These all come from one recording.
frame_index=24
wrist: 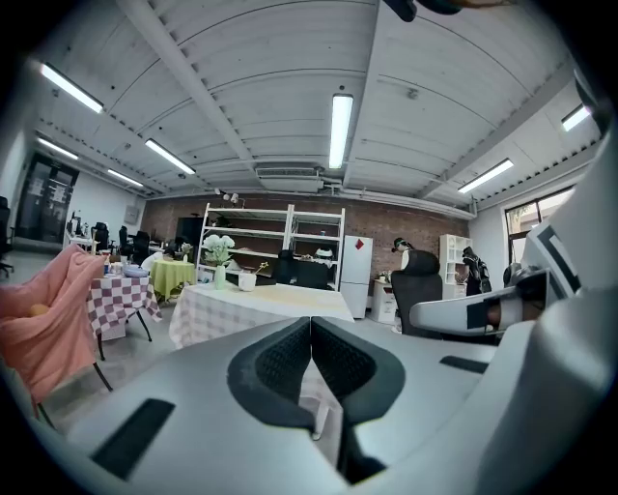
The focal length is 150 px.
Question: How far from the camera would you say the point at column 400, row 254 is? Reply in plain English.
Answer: Along the camera's viewing axis, the point at column 400, row 254 is 2.97 m out.

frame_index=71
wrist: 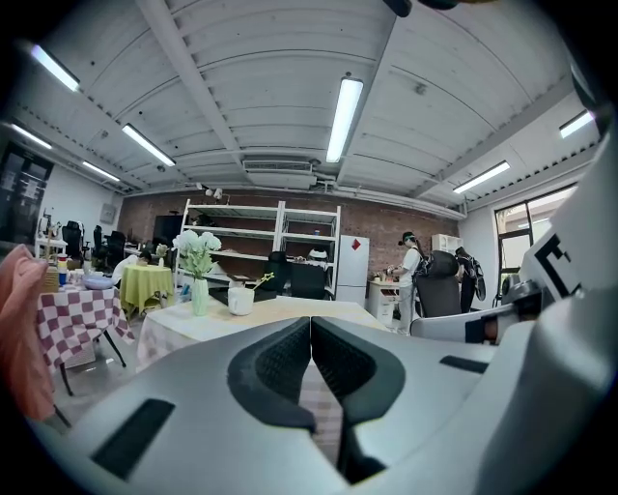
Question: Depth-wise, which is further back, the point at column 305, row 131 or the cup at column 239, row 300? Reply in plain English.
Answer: Given the point at column 305, row 131 and the cup at column 239, row 300, the farther one from the lens is the point at column 305, row 131.

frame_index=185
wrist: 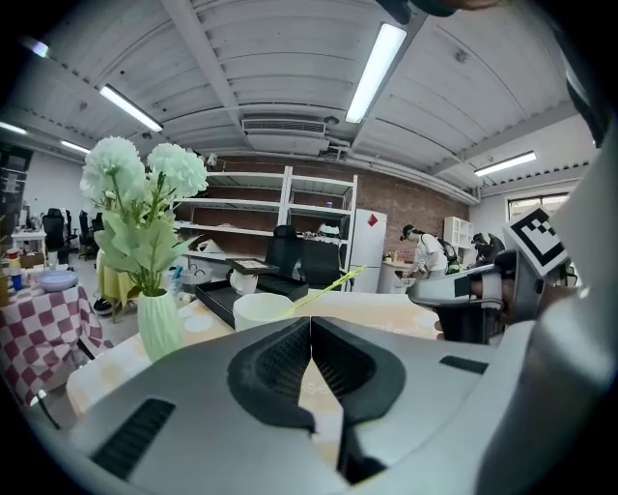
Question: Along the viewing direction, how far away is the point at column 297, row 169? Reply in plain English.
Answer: In this image, the depth of the point at column 297, row 169 is roughly 2.54 m.

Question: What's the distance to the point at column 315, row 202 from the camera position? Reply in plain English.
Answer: Judging by eye, the point at column 315, row 202 is 2.56 m from the camera.

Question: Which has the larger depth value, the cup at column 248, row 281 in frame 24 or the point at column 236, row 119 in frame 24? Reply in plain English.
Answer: Between the cup at column 248, row 281 in frame 24 and the point at column 236, row 119 in frame 24, the more distant from the lens is the point at column 236, row 119 in frame 24.

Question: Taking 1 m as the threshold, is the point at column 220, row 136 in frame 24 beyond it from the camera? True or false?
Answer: true

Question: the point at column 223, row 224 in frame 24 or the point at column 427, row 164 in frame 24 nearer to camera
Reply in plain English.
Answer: Weighing the point at column 223, row 224 in frame 24 against the point at column 427, row 164 in frame 24 for camera distance, the nearer is the point at column 427, row 164 in frame 24.

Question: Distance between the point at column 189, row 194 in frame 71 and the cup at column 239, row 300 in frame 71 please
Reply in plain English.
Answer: The segment joining the point at column 189, row 194 in frame 71 and the cup at column 239, row 300 in frame 71 has a length of 4.10 m.

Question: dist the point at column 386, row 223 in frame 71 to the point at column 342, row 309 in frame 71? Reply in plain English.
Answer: The point at column 386, row 223 in frame 71 and the point at column 342, row 309 in frame 71 are 2.95 m apart.

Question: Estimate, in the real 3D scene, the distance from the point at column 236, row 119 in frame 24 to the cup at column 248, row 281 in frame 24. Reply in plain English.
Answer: A straight line from the point at column 236, row 119 in frame 24 to the cup at column 248, row 281 in frame 24 would be 2.36 m long.

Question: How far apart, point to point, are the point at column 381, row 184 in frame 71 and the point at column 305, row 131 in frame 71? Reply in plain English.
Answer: The distance from the point at column 381, row 184 in frame 71 to the point at column 305, row 131 in frame 71 is 2.04 m.

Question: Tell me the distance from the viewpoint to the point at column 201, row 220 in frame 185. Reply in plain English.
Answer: Looking through the camera, the point at column 201, row 220 in frame 185 is about 2.45 m away.

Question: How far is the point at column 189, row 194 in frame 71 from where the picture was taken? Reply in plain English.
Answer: The estimated depth of the point at column 189, row 194 in frame 71 from the camera is 3.03 m.

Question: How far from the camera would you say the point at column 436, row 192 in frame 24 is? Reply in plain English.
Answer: Along the camera's viewing axis, the point at column 436, row 192 in frame 24 is 2.66 m out.

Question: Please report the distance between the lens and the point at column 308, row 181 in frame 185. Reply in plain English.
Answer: The point at column 308, row 181 in frame 185 has a depth from the camera of 2.01 m.

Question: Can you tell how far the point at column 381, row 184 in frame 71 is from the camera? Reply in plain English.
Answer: From the lens, the point at column 381, row 184 in frame 71 is about 2.93 m away.

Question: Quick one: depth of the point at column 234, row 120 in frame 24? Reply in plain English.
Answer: The camera depth at the point at column 234, row 120 in frame 24 is 1.62 m.

